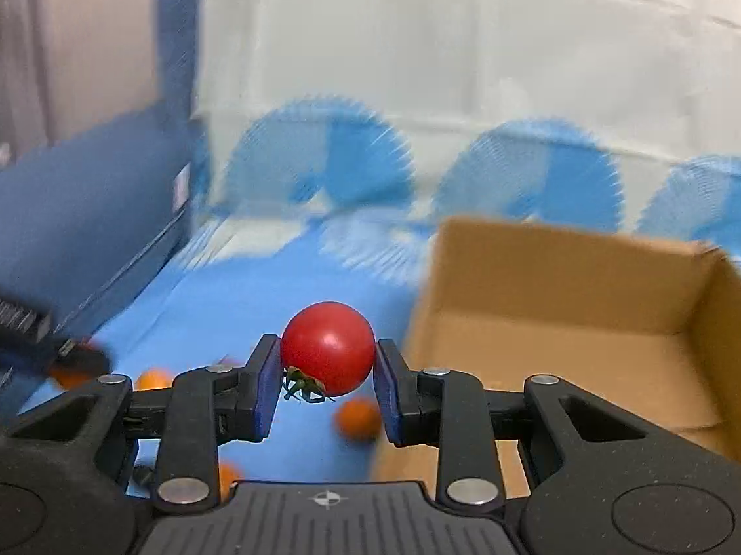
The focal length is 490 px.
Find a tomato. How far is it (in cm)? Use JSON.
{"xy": [328, 348], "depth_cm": 13.5}
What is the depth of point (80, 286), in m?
0.48
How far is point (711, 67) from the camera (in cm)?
51.5
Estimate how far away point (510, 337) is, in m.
0.43
